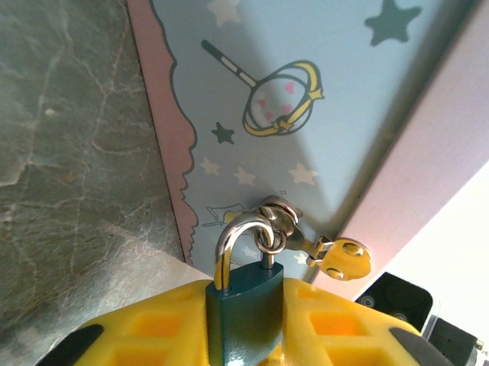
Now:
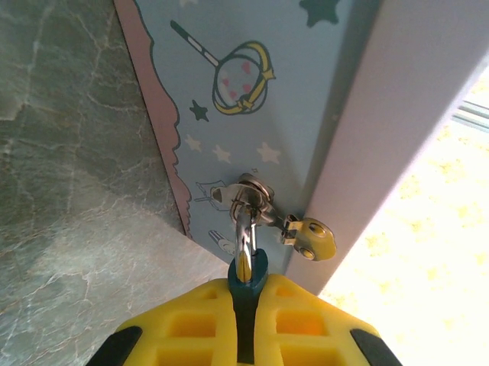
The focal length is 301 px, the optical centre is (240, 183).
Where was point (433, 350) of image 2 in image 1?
hidden
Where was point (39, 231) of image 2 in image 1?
[41, 297]
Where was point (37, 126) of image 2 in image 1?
[41, 185]
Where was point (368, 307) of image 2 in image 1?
hidden
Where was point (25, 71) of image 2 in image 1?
[29, 128]
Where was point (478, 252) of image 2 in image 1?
[449, 246]
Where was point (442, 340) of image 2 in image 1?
hidden
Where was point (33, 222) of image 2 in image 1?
[34, 289]
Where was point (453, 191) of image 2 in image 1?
hidden
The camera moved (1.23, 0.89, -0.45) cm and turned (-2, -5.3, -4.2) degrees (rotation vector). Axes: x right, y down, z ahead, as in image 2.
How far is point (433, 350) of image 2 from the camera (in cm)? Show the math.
Match in image 1: hidden, so can't triangulate
Estimated depth: about 56.0 cm
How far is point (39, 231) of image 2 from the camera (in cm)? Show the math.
Match in image 1: (41, 297)
Lens distortion: small
Corrected for the turn = (41, 297) rotated by (2, 5.3, 4.2) degrees = (74, 266)
Disparity in x = 74 - 39 = 35 px
Pixels from centre = 74 - 240 = -166 px
Depth = (focal length * move right - pixels from centre * move ahead) / disparity = (301 * 1.23 - (-166) * (-0.45)) / 35 = (370.23 - 74.7) / 35 = 295.53 / 35 = 8.4 cm
